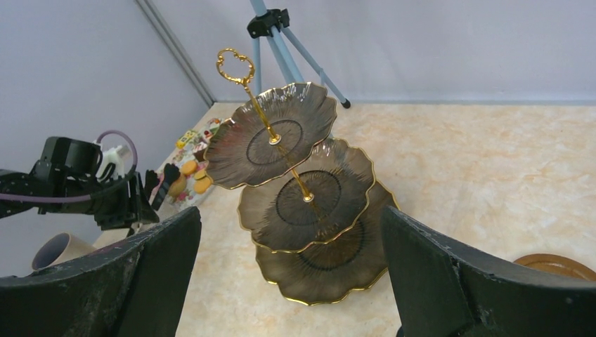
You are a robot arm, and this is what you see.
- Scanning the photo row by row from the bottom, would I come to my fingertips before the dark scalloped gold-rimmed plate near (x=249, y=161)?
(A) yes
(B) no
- A
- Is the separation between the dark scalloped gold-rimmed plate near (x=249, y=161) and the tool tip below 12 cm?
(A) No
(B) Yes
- A
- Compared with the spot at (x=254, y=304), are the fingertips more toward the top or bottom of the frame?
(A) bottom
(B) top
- B
